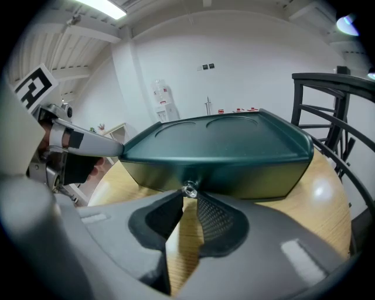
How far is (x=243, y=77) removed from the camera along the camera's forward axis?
3.674ft

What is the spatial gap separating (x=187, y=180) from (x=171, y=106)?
5.255 feet

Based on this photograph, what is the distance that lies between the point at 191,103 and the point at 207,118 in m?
1.599

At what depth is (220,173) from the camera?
0.289ft

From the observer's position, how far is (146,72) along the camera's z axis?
4.069ft

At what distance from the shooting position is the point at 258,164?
0.220 feet

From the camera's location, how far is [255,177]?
0.078 meters

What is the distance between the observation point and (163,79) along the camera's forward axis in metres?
1.206

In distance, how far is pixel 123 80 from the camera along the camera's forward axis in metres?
1.171

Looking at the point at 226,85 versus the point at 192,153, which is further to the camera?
the point at 226,85

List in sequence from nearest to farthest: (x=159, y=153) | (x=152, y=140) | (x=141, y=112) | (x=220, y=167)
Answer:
(x=220, y=167), (x=159, y=153), (x=152, y=140), (x=141, y=112)

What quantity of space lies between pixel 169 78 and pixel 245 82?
132.0cm

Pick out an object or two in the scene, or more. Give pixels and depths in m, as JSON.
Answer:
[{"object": "drawer", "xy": [252, 179], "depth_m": 0.080}]

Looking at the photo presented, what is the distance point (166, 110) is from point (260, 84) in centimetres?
174.5

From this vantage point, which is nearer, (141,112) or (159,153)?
(159,153)

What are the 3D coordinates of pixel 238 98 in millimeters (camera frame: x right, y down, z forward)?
(869, -946, 1344)

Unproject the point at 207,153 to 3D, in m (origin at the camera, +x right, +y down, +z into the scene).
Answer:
(0.019, 0.002, 0.094)

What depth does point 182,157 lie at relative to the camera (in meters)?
0.097
